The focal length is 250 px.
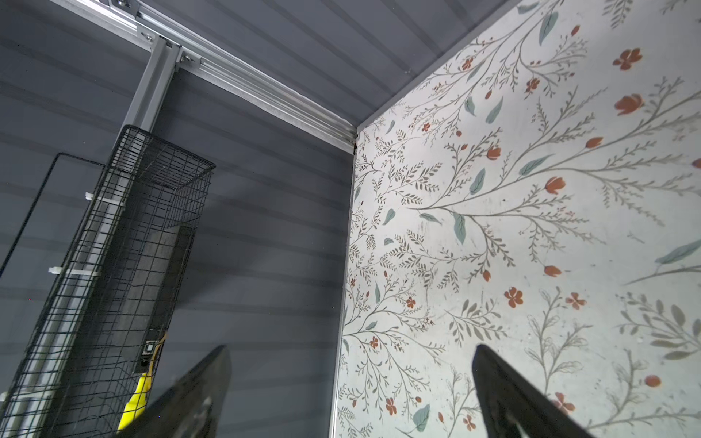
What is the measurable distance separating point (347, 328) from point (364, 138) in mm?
360

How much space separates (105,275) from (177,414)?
1.323 feet

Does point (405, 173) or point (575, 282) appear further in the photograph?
point (405, 173)

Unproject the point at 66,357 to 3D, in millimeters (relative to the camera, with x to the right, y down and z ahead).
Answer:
(-354, 160, 305)

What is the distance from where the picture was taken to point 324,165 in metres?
0.590

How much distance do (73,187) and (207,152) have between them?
17.6 centimetres

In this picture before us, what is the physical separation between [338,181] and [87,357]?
49.3cm

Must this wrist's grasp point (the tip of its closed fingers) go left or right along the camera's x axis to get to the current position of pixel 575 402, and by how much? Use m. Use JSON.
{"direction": "right", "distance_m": 0.173}

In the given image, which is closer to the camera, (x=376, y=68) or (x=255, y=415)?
(x=255, y=415)

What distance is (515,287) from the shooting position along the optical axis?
9.41 inches

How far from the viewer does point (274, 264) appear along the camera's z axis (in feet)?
1.556

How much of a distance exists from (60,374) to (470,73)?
2.086 feet

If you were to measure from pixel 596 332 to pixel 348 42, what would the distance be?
0.476 meters

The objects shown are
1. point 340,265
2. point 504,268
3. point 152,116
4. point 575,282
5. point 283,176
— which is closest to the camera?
point 575,282

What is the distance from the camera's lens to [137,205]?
1.215 feet

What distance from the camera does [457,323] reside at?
0.277m

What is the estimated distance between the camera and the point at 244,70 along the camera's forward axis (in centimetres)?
48.1

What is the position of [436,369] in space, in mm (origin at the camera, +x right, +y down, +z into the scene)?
(98, 162, 285)

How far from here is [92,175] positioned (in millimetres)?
350

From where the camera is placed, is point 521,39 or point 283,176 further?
point 283,176

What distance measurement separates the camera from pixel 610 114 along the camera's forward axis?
210 mm

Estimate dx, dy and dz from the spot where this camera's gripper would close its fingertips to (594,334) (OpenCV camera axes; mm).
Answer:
(188, 31, 94)

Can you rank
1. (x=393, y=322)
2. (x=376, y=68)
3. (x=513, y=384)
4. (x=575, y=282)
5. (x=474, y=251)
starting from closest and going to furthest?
1. (x=513, y=384)
2. (x=575, y=282)
3. (x=474, y=251)
4. (x=393, y=322)
5. (x=376, y=68)

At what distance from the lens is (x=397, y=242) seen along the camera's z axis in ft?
1.253

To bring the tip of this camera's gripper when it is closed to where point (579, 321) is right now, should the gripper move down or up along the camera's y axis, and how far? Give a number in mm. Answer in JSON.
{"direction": "down", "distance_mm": 26}

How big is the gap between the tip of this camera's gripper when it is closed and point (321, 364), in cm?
46.1

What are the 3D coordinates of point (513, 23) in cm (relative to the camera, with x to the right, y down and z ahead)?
(20.1, -22.7, 30.6)
